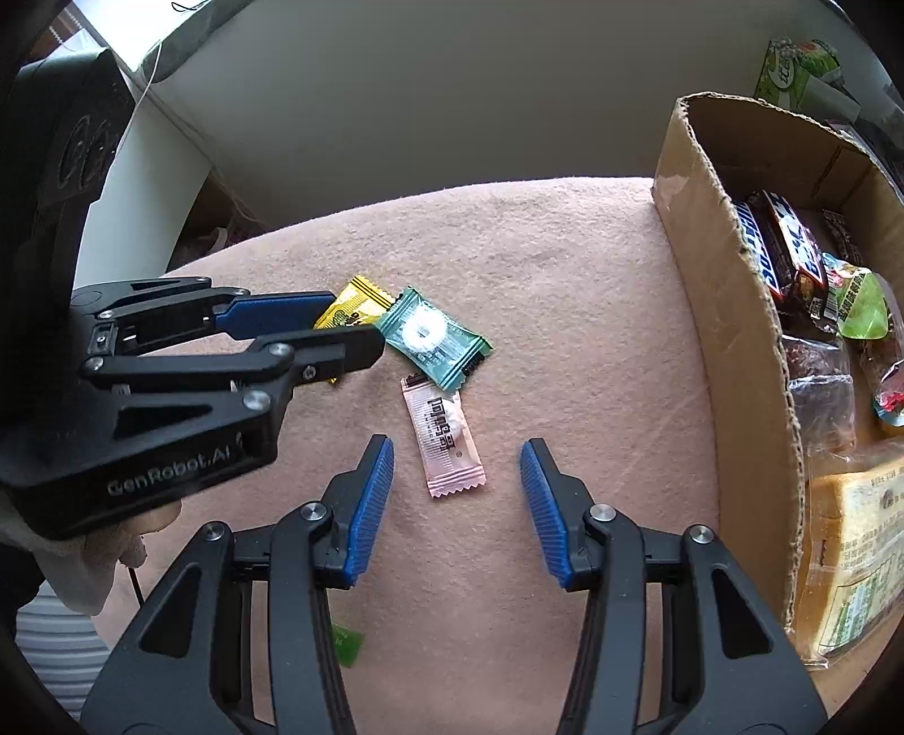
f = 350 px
Query: What's the overall length of the pale packet?
Result: 0.047 metres end to end.
Query: open gripper how much for the pale packet?
Result: Best guess: 0.020 metres.
Query: Depth estimate for the pale packet, please.
Result: I'd say 0.125 metres.
